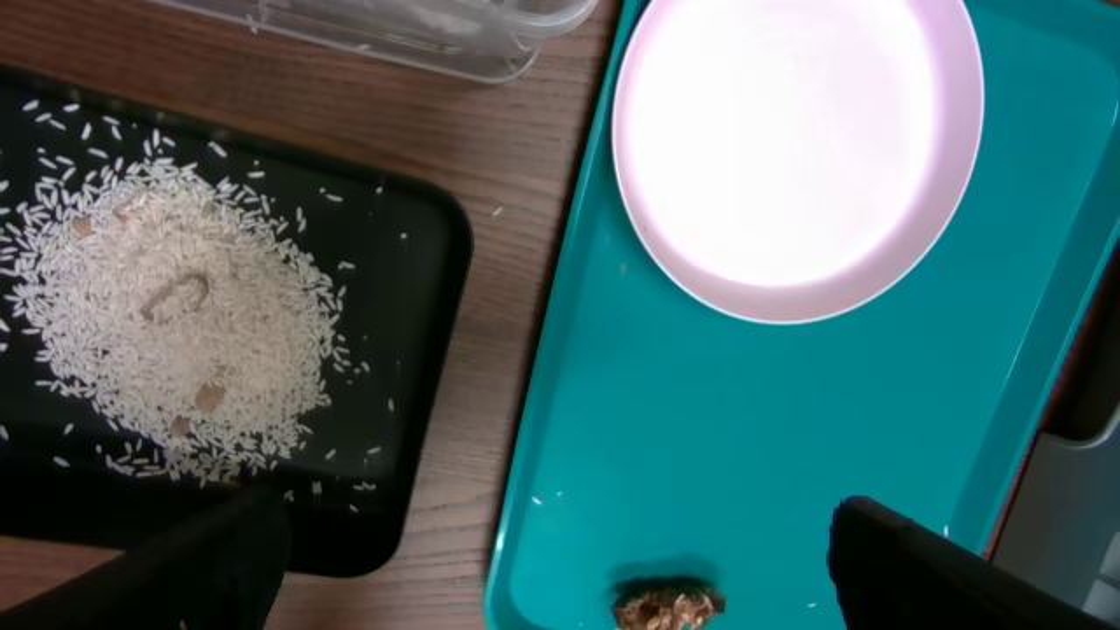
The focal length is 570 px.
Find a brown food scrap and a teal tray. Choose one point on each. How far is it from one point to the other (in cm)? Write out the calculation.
Brown food scrap: pixel (671, 604), depth: about 32.2 cm
Teal tray: pixel (709, 420), depth: about 31.8 cm
Offset in the image plane: about 10.8 cm
Depth offset = 32.2 - 31.8 = 0.4 cm
Distance = sqrt(offset in the image plane^2 + depth offset^2) = sqrt(10.8^2 + 0.4^2) = 10.8 cm
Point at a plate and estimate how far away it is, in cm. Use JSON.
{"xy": [798, 104], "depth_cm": 28.0}
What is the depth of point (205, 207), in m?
0.250
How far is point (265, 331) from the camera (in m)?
0.263
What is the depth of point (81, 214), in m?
0.244
